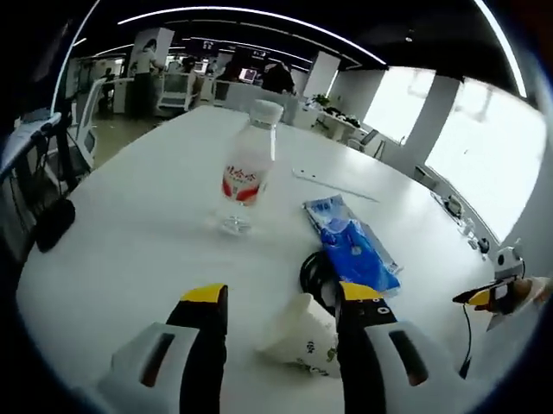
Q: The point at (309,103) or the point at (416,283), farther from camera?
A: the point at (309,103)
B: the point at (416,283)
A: A: the point at (309,103)
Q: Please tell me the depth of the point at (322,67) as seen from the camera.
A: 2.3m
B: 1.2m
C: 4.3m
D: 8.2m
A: C: 4.3m
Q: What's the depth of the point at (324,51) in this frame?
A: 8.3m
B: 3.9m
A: B: 3.9m
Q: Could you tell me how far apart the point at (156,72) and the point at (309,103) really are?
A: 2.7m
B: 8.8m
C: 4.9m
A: A: 2.7m
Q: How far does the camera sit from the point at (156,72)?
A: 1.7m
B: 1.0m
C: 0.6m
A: A: 1.7m
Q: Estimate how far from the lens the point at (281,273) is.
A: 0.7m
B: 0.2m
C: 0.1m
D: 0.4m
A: B: 0.2m
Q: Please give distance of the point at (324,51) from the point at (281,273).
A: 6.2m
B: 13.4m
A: A: 6.2m
